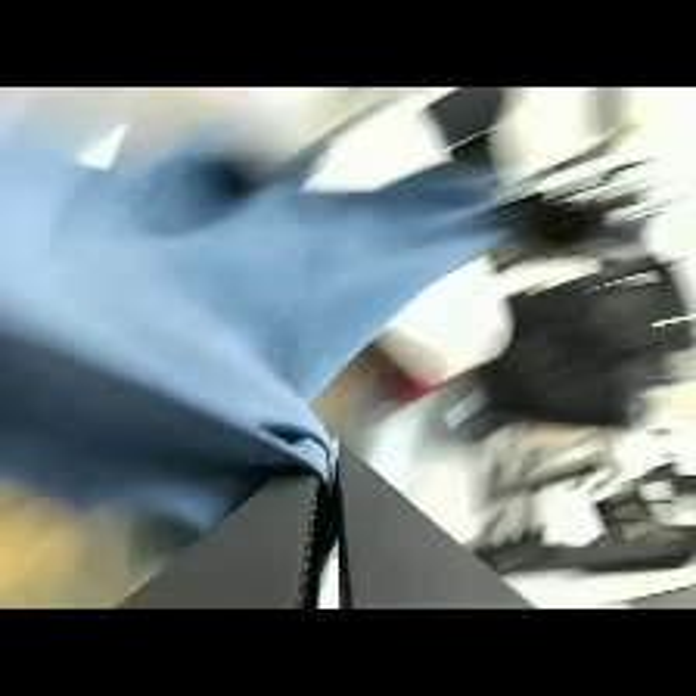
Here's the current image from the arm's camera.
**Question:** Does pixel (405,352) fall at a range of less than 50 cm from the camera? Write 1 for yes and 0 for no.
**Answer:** 0

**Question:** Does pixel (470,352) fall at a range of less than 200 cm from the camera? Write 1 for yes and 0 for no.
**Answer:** 1

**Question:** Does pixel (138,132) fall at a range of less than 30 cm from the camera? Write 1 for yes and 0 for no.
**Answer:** 0

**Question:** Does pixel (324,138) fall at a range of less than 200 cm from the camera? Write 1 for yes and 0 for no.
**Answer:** 1

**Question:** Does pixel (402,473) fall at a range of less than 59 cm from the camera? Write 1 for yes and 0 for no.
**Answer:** 0

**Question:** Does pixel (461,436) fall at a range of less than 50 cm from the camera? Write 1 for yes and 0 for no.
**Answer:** 0

